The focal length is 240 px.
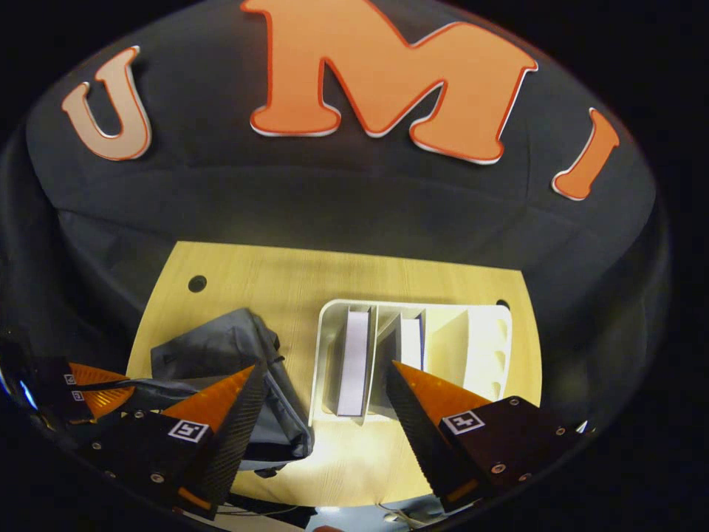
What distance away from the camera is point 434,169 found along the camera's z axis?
332 mm

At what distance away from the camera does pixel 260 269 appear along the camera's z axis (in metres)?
0.58

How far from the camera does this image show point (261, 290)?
0.55 m

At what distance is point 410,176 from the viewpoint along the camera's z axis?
0.35 meters

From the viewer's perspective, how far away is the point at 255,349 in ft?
1.35

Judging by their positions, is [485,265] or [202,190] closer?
[202,190]

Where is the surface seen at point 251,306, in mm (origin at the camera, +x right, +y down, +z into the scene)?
(-243, 110, 519)

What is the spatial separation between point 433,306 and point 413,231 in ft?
0.70

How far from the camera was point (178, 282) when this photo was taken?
52.8 centimetres

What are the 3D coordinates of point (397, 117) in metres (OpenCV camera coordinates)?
(0.064, -0.212, 0.242)

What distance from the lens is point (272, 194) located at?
1.337 ft

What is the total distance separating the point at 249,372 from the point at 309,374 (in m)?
0.37

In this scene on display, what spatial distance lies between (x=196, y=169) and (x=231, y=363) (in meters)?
0.42

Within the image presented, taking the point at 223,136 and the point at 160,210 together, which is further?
the point at 160,210

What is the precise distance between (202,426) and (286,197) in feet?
1.40

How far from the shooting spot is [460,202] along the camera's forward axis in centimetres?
40.3
